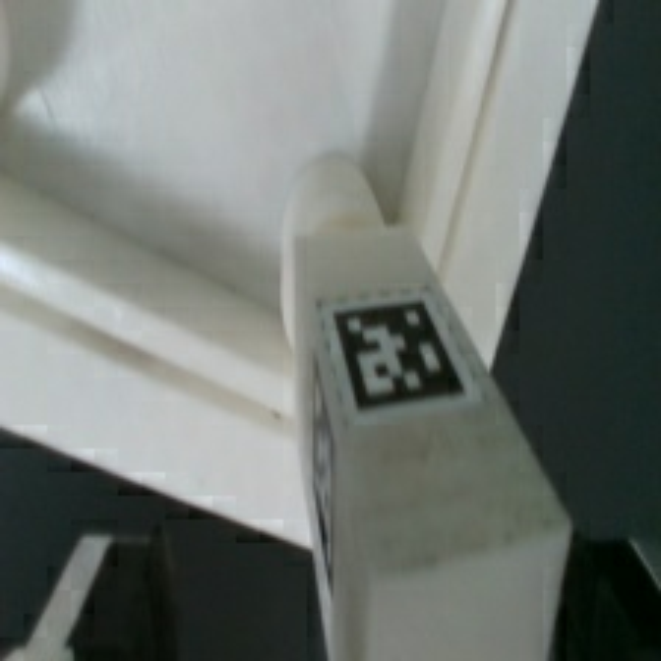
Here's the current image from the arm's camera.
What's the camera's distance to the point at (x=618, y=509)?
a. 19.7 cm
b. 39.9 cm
a.
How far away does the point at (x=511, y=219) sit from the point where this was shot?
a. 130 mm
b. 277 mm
a.
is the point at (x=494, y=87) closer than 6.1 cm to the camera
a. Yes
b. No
b.
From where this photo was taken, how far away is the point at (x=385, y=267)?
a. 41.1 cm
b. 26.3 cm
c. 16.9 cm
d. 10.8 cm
d.
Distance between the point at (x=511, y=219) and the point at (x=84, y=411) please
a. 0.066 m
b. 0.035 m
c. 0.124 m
c.
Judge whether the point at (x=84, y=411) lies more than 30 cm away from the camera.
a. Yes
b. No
b.
